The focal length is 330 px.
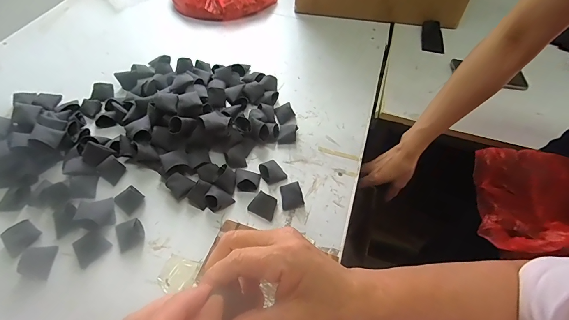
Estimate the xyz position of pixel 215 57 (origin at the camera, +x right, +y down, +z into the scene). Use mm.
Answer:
(-167, -248, 792)

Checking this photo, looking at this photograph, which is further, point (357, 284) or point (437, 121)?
point (437, 121)

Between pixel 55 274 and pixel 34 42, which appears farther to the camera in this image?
pixel 34 42

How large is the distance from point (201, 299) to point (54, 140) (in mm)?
487

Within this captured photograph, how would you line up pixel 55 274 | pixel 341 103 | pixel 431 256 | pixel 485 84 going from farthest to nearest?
pixel 431 256 > pixel 341 103 > pixel 485 84 > pixel 55 274

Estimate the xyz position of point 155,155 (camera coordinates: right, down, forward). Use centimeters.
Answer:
(-21.9, -0.8, 55.4)

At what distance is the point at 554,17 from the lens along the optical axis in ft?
1.40

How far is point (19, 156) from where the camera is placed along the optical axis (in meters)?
0.53

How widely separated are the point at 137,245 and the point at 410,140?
0.47 meters

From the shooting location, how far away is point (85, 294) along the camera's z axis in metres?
0.44

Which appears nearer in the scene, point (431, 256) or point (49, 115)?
point (49, 115)

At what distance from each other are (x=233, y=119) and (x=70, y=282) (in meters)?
0.35

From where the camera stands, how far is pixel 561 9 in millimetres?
416

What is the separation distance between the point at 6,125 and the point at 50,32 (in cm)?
36.9

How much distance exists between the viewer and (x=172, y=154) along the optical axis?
539 mm

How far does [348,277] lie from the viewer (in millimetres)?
233

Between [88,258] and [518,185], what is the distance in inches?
26.42

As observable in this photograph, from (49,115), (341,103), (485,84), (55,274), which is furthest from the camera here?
(341,103)

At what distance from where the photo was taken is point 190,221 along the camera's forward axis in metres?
0.50

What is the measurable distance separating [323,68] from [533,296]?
613 mm

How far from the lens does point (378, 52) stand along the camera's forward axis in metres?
0.82

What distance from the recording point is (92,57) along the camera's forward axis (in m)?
0.77

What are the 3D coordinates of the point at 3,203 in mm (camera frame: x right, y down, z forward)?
(-436, 68, 506)
